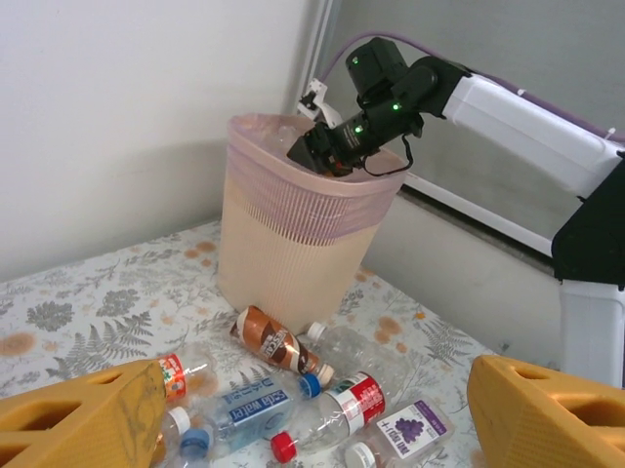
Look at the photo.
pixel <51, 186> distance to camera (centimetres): 61.6
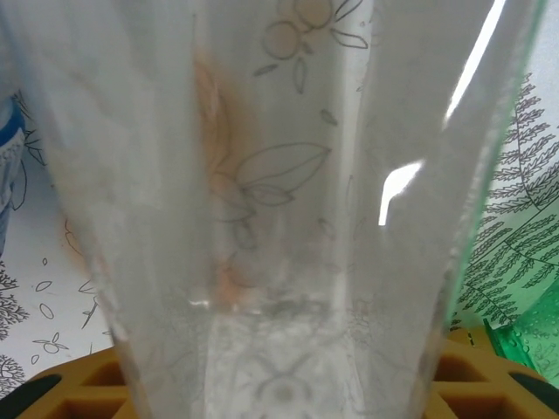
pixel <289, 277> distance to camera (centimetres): 11.4
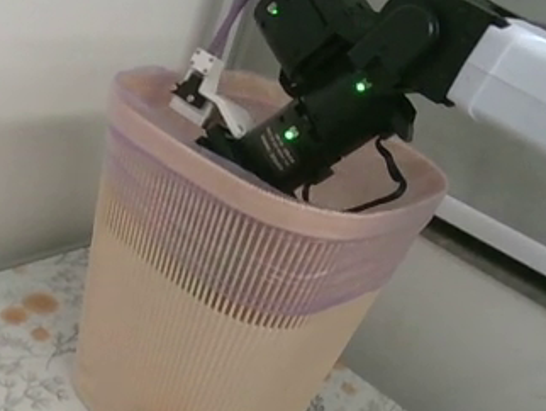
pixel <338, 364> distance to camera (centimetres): 82.4
